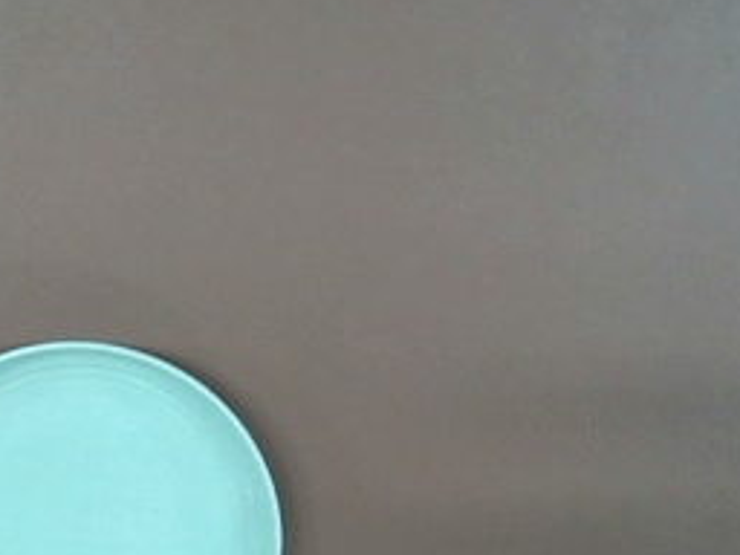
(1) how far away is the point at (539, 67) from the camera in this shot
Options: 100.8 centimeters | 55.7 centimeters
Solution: 55.7 centimeters
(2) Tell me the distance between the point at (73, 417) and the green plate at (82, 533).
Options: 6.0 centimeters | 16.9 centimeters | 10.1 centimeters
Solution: 6.0 centimeters
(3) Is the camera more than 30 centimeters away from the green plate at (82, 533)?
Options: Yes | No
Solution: Yes
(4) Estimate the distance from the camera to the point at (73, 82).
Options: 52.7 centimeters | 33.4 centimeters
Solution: 52.7 centimeters
